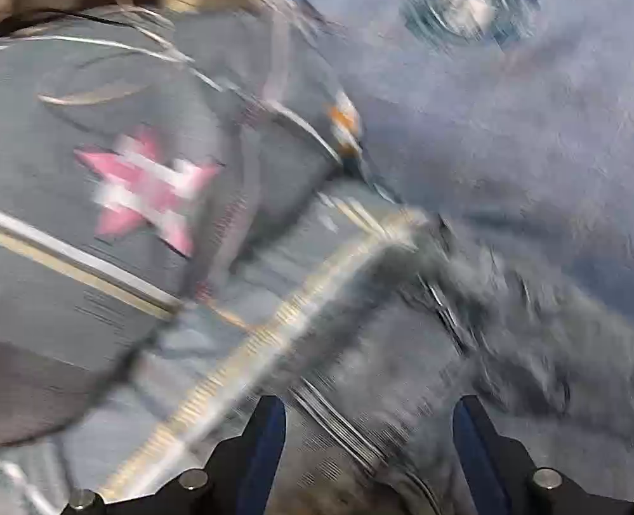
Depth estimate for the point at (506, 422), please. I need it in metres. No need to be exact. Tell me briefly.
Around 0.23 m.

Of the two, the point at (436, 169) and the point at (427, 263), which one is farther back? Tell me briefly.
The farther one is the point at (436, 169).

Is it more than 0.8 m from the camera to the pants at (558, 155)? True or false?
false

